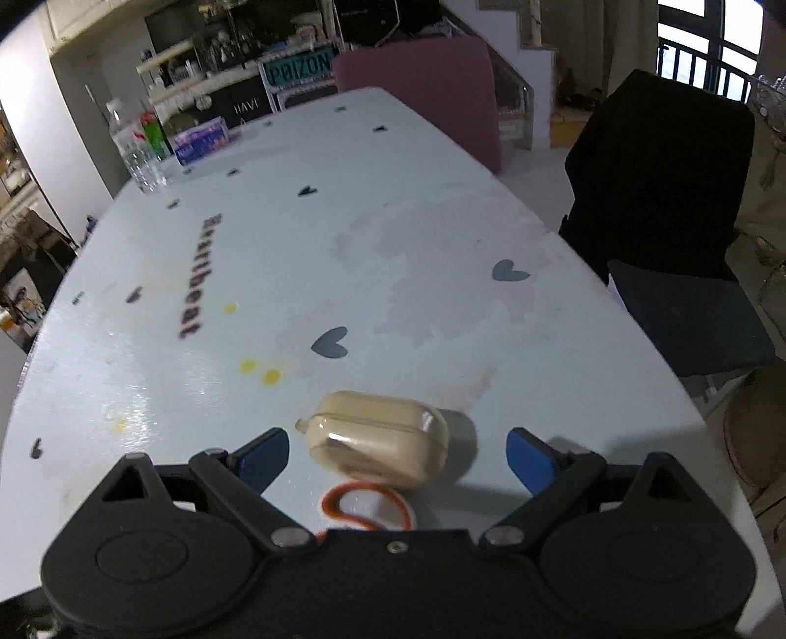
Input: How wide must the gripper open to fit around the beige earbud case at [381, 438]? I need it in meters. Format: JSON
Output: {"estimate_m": 0.045}
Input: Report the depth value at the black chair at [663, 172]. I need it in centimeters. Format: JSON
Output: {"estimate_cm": 53.3}
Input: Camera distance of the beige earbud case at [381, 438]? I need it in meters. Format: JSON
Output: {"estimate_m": 0.165}
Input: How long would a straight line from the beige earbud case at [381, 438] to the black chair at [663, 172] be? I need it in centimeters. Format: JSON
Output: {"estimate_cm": 75.1}
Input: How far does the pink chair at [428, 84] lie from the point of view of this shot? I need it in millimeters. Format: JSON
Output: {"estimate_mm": 1275}
